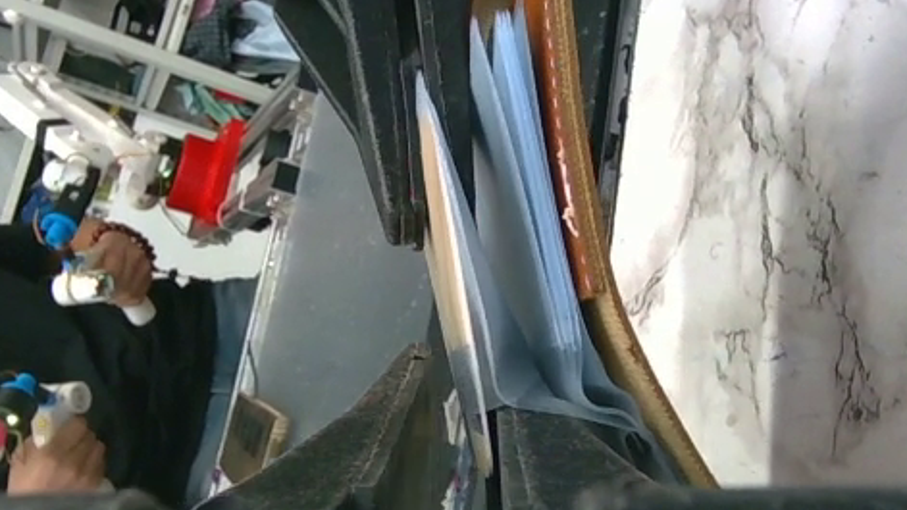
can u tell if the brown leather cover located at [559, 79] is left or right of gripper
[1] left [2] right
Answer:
2
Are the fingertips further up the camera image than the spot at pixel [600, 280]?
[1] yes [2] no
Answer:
2
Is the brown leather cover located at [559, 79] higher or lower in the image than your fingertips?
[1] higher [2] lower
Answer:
1
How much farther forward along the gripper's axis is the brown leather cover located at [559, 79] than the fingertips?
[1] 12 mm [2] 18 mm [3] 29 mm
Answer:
3
